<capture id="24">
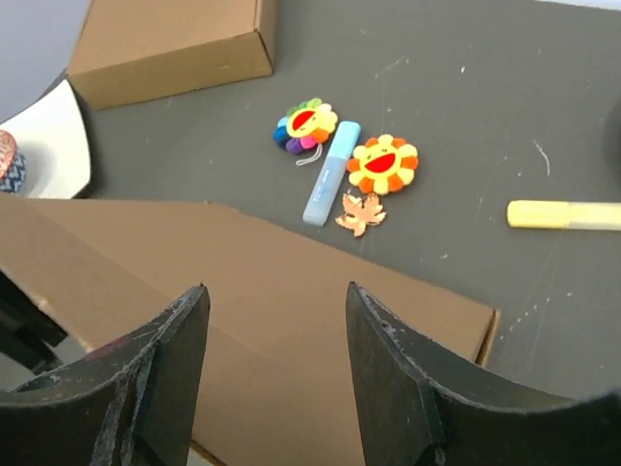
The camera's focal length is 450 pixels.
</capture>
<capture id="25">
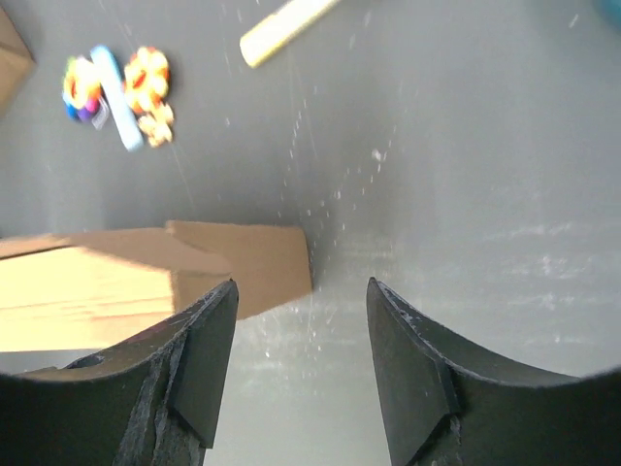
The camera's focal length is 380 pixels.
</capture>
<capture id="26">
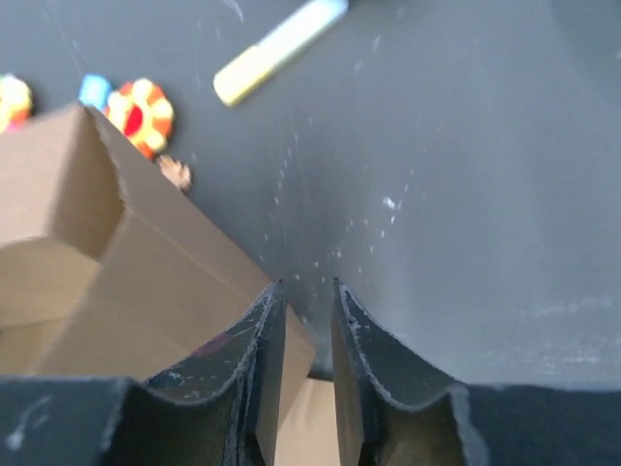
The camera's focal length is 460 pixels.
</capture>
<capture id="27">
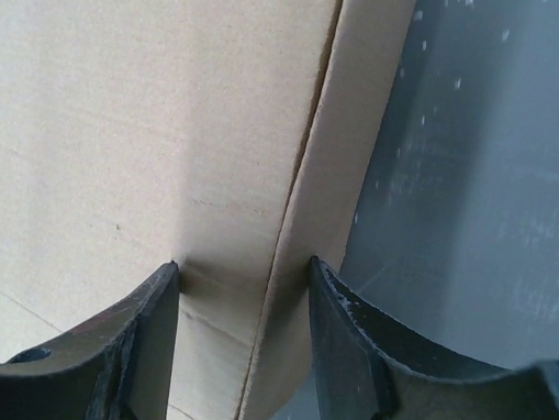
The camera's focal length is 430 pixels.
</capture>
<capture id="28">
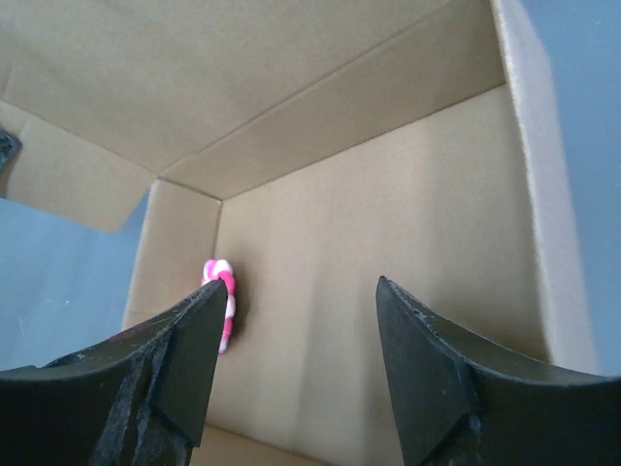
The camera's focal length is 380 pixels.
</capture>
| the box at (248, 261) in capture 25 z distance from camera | 26.1 centimeters |
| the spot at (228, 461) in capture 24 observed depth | 12.7 centimeters |
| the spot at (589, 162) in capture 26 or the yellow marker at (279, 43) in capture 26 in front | The spot at (589, 162) in capture 26 |
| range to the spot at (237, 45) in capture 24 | 52.0 centimeters |
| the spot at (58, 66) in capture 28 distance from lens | 20.0 centimeters |
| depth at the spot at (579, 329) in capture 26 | 26.2 centimeters |
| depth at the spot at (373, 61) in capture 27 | 14.3 centimeters |
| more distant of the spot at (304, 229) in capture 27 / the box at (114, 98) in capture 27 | The box at (114, 98) in capture 27 |
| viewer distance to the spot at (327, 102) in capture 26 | 33.5 centimeters |
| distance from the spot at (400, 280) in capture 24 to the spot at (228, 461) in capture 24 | 25.8 centimeters |
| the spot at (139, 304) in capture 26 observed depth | 18.4 centimeters |
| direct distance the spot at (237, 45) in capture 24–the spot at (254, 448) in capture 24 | 48.3 centimeters |
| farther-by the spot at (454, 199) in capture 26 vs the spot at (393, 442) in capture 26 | 24.8 centimeters |
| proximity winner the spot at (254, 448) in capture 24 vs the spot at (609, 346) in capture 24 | The spot at (254, 448) in capture 24 |
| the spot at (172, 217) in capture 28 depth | 30.3 centimeters |
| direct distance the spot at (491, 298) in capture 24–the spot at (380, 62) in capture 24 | 29.9 centimeters |
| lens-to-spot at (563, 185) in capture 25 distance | 28.4 centimeters |
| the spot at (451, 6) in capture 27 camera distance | 15.4 centimeters |
